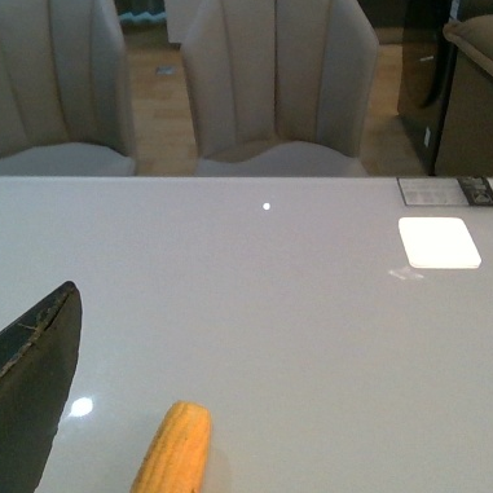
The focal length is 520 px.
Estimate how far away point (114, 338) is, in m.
0.550
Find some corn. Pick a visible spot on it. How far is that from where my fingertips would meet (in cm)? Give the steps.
Where the fingertips would meet: at (290, 304), depth ≈ 10.0 cm
Corn: at (174, 466), depth ≈ 36.8 cm
Ahead = object depth - fingertip depth = 36.8 - 10.0 = 26.8 cm
Right of the fingertips ≈ -6.2 cm
Down from the fingertips ≈ 17.7 cm
Distance = √(ahead² + right² + down²) = √(26.8² + (-6.2)² + 17.7²) = 32.7 cm
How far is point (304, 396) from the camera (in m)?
0.486
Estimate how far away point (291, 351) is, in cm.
53.4
